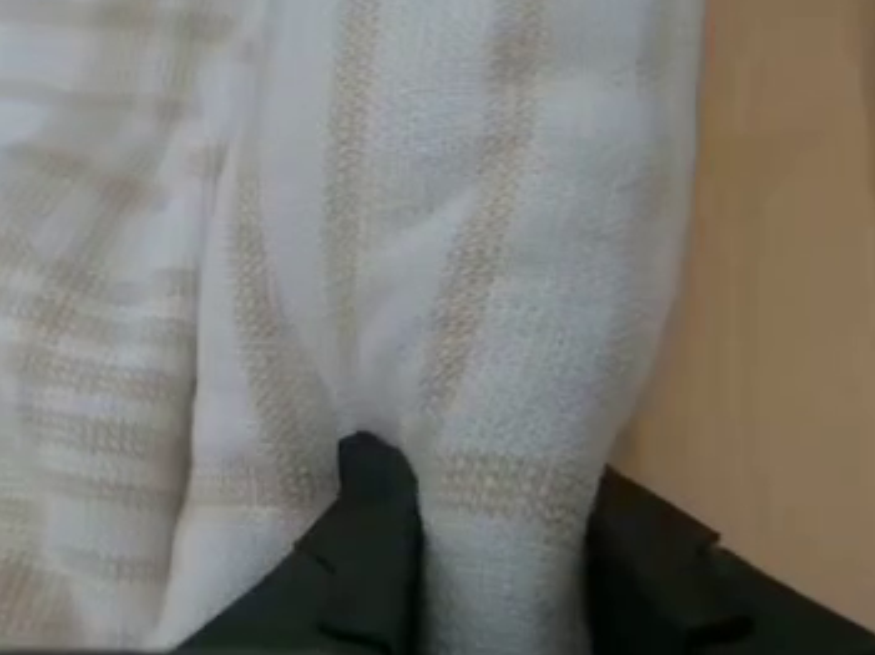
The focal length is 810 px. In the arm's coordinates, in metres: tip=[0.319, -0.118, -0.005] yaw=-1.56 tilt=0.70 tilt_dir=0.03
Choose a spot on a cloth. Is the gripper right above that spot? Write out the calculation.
Cloth: at (123, 193)
Going straight down, the gripper lands at: (477, 495)
Error right in the picture: about -0.057 m
Error up in the picture: about 0.053 m
Picture right, in the arm's axes = (cos(yaw), sin(yaw)) = (cos(-1.56), sin(-1.56)) = (0.011, -1.000)
Picture up, in the arm's axes = (-sin(yaw), cos(yaw)) = (1.000, 0.011)
Move = error right * picture right + error up * picture up = -0.057 * (0.011, -1.000) + 0.053 * (1.000, 0.011) = (0.052, 0.058) m
Target = tip + move = (0.319, -0.118) + (0.052, 0.058) = (0.371, -0.060) m
Length of the move = sqrt(0.052^2 + 0.058^2) = 0.078 m
Lined up (within 0.02 m)? 0.078 >= 0.02, so no
